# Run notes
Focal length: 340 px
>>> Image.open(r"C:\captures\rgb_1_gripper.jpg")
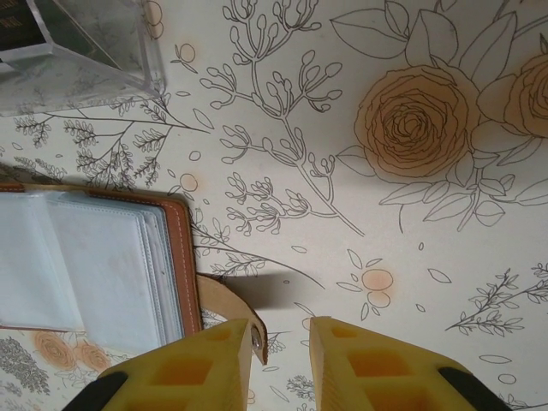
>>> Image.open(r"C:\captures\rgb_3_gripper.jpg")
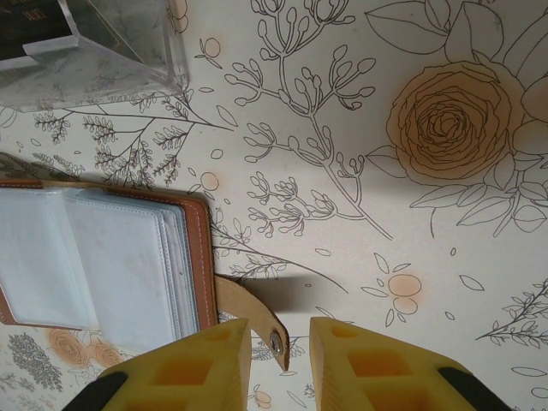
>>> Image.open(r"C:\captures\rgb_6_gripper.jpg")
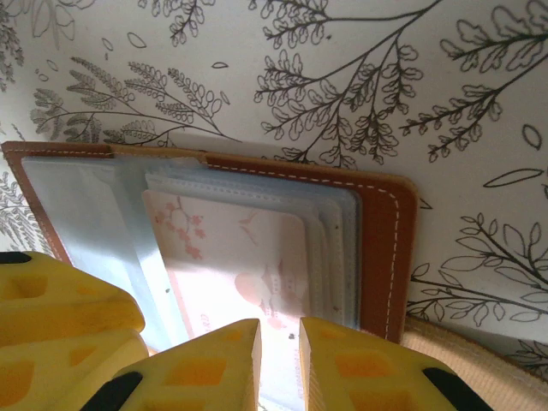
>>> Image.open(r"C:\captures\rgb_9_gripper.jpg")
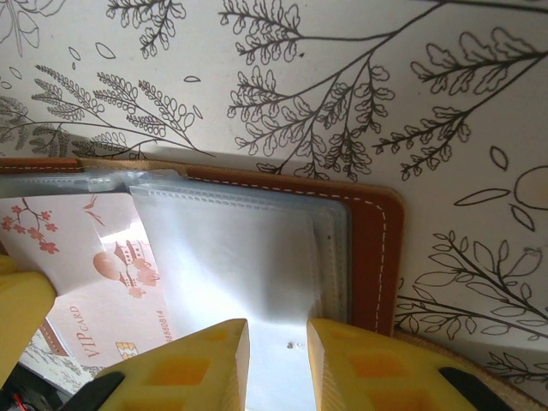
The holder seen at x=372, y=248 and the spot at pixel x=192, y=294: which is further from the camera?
The spot at pixel x=192, y=294, by depth.
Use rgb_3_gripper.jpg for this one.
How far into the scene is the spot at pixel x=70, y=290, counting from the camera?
Looks like 20.0cm.
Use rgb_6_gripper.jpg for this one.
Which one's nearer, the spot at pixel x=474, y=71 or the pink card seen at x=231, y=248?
The spot at pixel x=474, y=71 is in front.
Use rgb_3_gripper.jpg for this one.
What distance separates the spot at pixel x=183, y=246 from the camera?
16.3cm or so.
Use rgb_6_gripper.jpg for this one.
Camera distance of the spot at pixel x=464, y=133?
Somewhere near 6.4cm.
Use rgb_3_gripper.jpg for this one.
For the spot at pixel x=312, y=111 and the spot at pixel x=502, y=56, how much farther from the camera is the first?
Close to 2.5cm.
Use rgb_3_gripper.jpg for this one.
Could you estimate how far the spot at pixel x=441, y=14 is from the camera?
The spot at pixel x=441, y=14 sits about 9.9cm away.
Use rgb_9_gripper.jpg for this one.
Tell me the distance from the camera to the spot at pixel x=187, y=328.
11.7cm, roughly.
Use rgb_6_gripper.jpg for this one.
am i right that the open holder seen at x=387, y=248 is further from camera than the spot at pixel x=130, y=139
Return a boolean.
false
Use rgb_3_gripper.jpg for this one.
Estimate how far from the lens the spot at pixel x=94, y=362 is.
Roughly 24.7cm from the viewpoint.
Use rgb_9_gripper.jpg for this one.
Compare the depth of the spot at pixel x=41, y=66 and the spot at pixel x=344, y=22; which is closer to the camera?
The spot at pixel x=344, y=22.
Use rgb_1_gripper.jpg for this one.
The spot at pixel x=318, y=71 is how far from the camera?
Close to 11.8cm.
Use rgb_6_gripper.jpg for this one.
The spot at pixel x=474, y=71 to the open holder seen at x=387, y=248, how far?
approx 4.1cm
